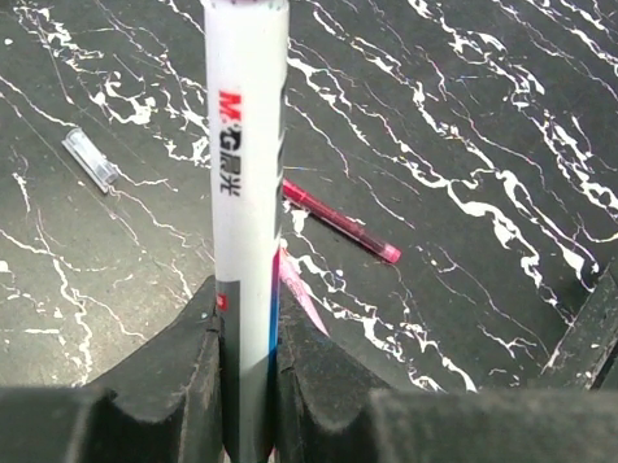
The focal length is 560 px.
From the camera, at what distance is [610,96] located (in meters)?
0.553

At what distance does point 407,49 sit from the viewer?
0.486m

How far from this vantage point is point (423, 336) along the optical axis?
1.241ft

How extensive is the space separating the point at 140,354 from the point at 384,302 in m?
0.297

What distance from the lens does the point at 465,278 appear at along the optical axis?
1.339 ft

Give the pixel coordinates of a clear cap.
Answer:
(91,158)

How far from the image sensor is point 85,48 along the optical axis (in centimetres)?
37.8

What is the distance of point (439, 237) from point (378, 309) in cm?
7.8

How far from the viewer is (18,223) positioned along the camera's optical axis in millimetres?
315

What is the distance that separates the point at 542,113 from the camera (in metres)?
0.509

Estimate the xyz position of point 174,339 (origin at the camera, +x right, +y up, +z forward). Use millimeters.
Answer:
(-24, -19, 98)

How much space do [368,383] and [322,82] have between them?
1.253 feet

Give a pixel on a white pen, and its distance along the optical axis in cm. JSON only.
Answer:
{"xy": [246, 166], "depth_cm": 7.4}

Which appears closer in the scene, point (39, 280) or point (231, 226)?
point (231, 226)

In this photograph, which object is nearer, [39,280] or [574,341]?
[39,280]

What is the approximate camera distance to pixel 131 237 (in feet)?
1.101

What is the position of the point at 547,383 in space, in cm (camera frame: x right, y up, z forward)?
(16.1, -10.3, 39.7)

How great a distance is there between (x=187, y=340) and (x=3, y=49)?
13.66 inches

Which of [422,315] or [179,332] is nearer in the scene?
[179,332]
